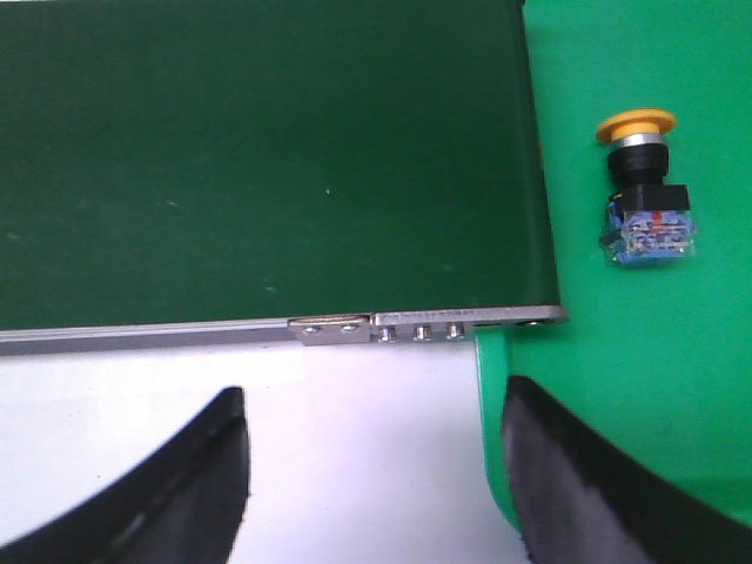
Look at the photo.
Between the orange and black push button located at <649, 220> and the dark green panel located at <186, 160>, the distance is 0.21 meters.
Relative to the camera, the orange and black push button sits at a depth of 0.28 meters.
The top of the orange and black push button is 0.04 meters above the tabletop.
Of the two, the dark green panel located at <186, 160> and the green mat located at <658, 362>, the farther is the green mat.
